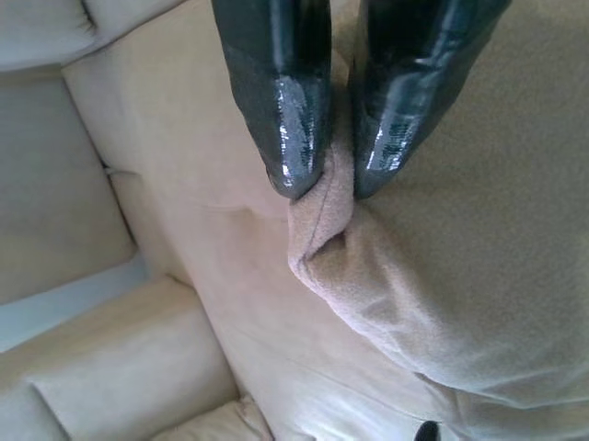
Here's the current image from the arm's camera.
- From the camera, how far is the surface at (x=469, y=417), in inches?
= 5.7
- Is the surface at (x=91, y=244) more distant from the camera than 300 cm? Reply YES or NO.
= NO
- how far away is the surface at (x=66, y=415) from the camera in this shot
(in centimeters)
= 85.7
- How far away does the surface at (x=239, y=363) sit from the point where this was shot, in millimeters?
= 767
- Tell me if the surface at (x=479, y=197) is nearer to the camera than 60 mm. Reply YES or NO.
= NO
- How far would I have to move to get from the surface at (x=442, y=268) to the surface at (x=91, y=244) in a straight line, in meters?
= 1.169
